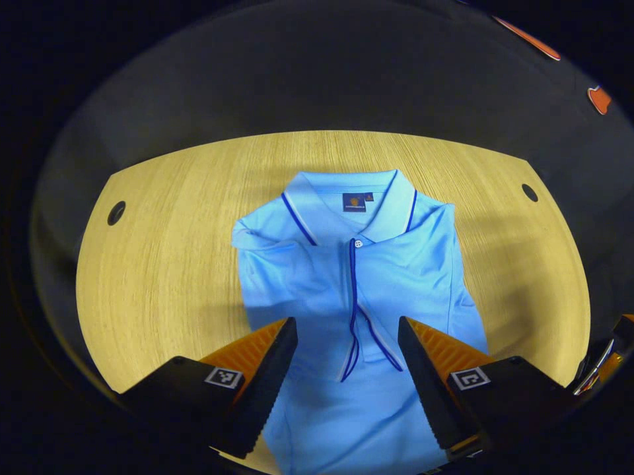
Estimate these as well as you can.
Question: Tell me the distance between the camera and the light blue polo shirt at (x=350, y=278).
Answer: Approximately 7.8 inches

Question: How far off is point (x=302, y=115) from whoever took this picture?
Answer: Approximately 11.3 inches

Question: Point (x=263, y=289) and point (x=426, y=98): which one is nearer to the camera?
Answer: Point (x=263, y=289)

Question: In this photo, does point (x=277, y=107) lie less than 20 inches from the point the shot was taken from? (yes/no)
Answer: Yes

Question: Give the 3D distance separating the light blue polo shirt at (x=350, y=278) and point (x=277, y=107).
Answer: Approximately 11.8 inches

